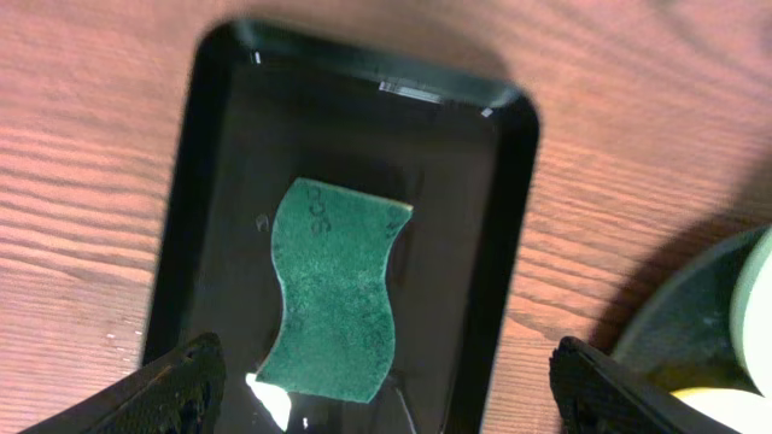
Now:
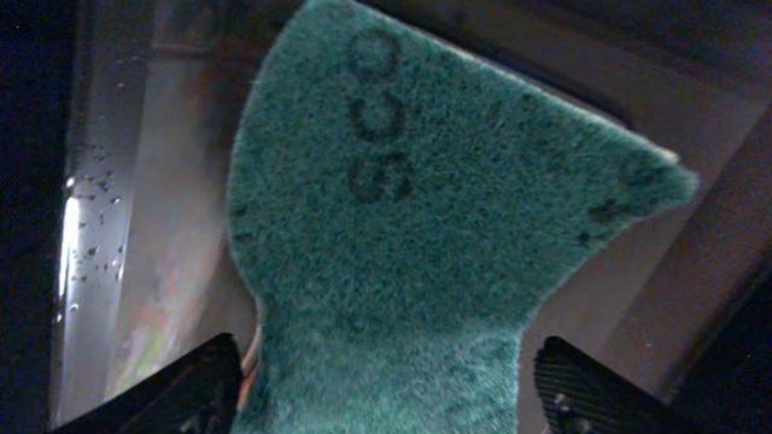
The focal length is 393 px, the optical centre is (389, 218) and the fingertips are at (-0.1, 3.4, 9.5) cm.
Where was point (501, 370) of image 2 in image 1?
[380, 296]
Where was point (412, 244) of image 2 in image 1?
[334, 246]
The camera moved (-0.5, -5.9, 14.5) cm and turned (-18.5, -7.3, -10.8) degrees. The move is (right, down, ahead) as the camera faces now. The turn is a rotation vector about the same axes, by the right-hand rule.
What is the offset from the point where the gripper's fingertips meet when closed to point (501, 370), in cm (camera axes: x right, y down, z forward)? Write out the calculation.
In image 1: (380, 296)
Lens distortion: small
With the camera's turn undone = (380, 296) rotated by (18.5, 7.3, 10.8) degrees = (428, 170)
Parallax in y = 170 - 370 = -200 px
Pixels from centre = 170 - 218 = -48 px
Depth = (focal length * move down - pixels from centre * move ahead) / parallax = (393 * (-5.9) - (-48) * 14.5) / (-200) = (-2318.7 - (-696)) / (-200) = -1622.7 / (-200) = 8.1 cm
Right of the camera = (x - centre x) * depth / focal length = (501 - 389) * 8.1 / 393 = 2.3 cm
Down from the camera = (y - centre y) * depth / focal length = (370 - 218) * 8.1 / 393 = 3.1 cm
Offset = (right, down, depth) - fingertips = (2.3, 3.1, 8.1) - (-0.1, 3.4, 9.5) = (2.4, -0.3, -1.4) cm
Between the fingers? maybe
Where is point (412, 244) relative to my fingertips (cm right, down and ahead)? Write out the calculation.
In image 1: (334, 246)
Lens distortion: small
With the camera's turn undone = (334, 246) rotated by (18.5, 7.3, 10.8) degrees = (391, 111)
Parallax in y = 111 - 244 = -133 px
Pixels from centre = 111 - 218 = -107 px
Depth = (focal length * move down - pixels from centre * move ahead) / parallax = (393 * (-5.9) - (-107) * 14.5) / (-133) = (-2318.7 - (-1551.5)) / (-133) = -767.2 / (-133) = 5.8 cm
Right of the camera = (x - centre x) * depth / focal length = (412 - 389) * 5.8 / 393 = 0.3 cm
Down from the camera = (y - centre y) * depth / focal length = (244 - 218) * 5.8 / 393 = 0.4 cm
Offset = (right, down, depth) - fingertips = (0.3, 0.4, 5.8) - (-0.1, 3.4, 9.5) = (0.4, -3.0, -3.7) cm
Between the fingers? no
